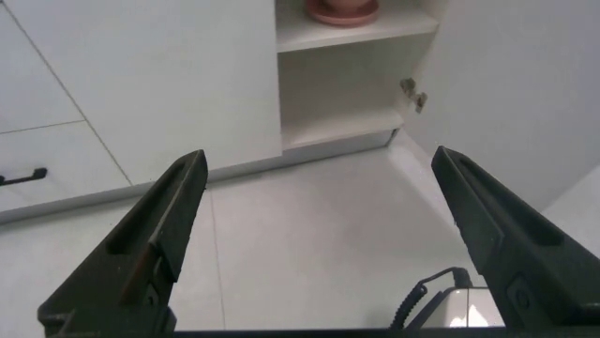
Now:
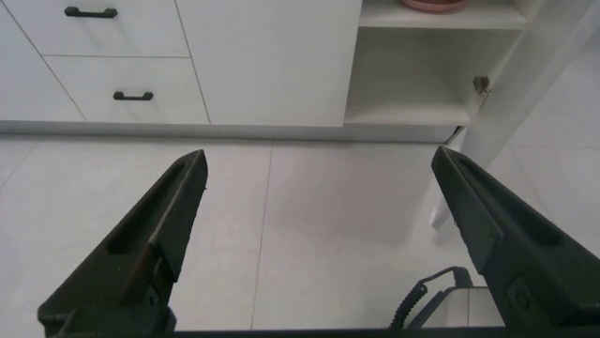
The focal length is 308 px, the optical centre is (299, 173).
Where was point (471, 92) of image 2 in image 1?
[399, 94]
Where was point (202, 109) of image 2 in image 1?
[115, 170]
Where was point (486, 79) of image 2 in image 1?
[411, 80]
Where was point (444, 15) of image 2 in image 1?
[361, 27]
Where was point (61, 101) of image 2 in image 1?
out of view
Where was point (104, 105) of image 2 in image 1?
out of view
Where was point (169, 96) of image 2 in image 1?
[68, 166]
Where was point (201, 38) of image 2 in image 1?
[92, 97]
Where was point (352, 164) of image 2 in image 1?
[300, 191]
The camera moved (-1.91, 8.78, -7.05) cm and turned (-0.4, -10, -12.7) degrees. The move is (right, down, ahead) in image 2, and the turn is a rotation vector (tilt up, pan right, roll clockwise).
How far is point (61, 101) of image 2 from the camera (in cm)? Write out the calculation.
Same point in image 1: out of view, so can't triangulate
Depth ≈ 84.0 cm
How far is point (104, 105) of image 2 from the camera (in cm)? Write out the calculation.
Same point in image 1: out of view, so can't triangulate
Depth ≈ 84.7 cm
